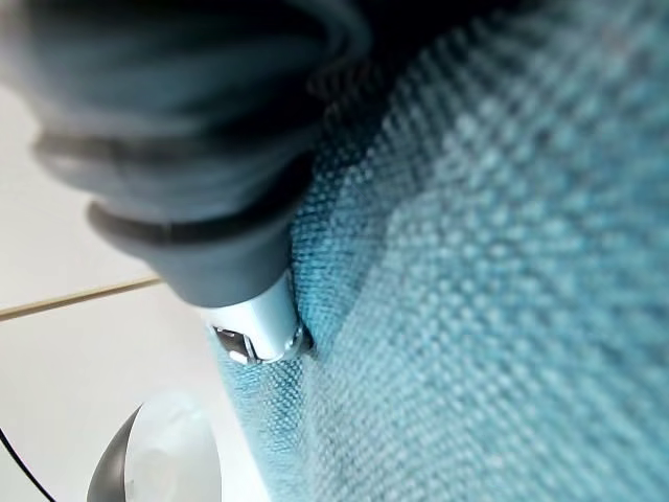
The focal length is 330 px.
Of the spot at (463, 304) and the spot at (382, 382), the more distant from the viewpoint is the spot at (382, 382).
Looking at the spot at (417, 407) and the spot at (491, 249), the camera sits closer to the spot at (491, 249).
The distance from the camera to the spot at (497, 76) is five centimetres.
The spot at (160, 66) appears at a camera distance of four centimetres.
